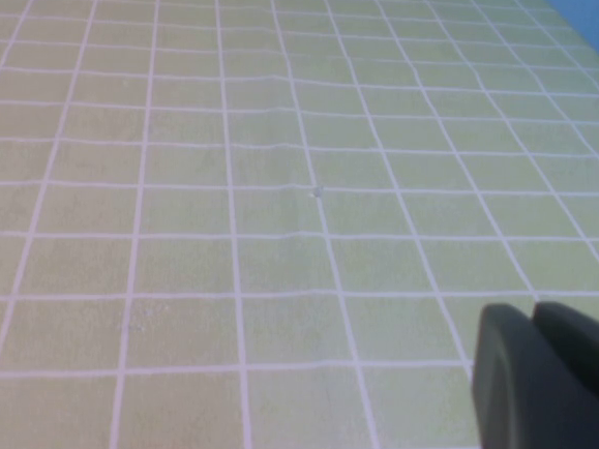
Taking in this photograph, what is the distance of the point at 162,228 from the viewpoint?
352 mm

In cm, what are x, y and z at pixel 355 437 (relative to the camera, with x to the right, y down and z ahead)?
(2.4, 9.1, 26.7)

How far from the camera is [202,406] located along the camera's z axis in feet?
0.881

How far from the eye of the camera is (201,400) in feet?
0.887

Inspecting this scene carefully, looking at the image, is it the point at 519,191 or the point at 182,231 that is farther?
the point at 519,191

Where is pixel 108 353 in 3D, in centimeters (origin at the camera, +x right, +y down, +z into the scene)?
(-8.6, 5.8, 28.3)

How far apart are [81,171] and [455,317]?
9.16 inches

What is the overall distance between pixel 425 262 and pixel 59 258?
7.87 inches

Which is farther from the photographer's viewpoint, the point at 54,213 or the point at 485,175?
the point at 485,175

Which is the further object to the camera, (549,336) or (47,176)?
(47,176)

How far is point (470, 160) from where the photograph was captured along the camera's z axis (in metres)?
0.447

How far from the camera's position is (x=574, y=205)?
0.426 m

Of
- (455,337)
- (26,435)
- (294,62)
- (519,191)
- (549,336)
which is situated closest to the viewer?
(549,336)

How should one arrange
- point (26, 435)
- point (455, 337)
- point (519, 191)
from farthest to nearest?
point (519, 191) > point (455, 337) > point (26, 435)

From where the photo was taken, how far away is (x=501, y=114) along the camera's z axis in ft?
1.641

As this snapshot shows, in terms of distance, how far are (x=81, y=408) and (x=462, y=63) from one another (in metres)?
0.434

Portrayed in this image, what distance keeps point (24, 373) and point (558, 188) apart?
1.153 ft

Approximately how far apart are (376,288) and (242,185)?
0.357ft

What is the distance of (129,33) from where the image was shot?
509mm

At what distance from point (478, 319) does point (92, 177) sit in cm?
23.5

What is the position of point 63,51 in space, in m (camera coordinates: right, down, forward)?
(-0.177, -0.130, 0.475)

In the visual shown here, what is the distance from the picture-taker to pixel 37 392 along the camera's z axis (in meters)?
0.263

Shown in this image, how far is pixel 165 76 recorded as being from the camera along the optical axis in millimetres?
471
